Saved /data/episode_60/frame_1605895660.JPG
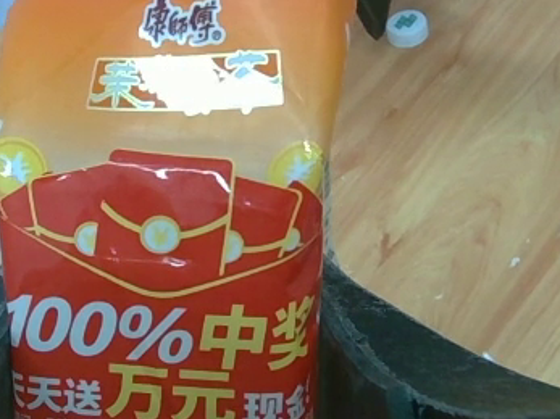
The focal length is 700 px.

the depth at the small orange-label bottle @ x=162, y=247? The camera is 8.5 cm from the small orange-label bottle @ x=162, y=247.
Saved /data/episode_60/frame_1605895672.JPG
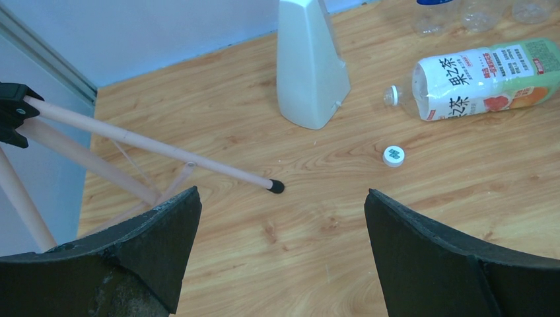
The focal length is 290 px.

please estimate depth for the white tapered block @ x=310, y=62 37.7 cm, roughly.
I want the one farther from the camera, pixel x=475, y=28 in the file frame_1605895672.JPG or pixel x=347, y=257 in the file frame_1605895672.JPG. That's pixel x=475, y=28 in the file frame_1605895672.JPG.
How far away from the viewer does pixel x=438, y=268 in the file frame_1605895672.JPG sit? Roughly 8.0 cm.
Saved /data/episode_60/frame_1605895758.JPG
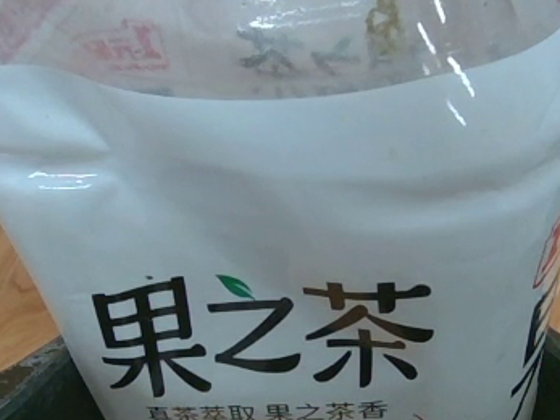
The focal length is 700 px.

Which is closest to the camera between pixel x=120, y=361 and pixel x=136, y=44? Pixel x=136, y=44 is closest.
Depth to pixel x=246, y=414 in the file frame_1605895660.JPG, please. About 8.8 cm from the camera.
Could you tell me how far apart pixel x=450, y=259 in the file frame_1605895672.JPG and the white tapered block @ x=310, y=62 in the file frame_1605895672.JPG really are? roughly 34.1 cm
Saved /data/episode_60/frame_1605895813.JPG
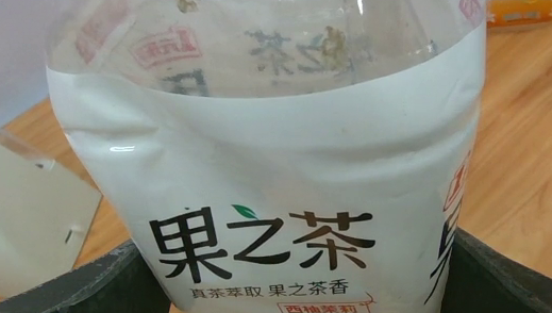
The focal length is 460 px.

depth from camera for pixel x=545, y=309 It's 7.8 cm away.
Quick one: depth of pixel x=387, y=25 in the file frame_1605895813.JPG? It's 7.4 cm away.
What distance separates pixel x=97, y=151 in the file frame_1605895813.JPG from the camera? It's about 8.7 cm away.
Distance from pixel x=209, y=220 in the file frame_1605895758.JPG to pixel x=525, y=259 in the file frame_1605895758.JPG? Best guess: 3.8 cm.
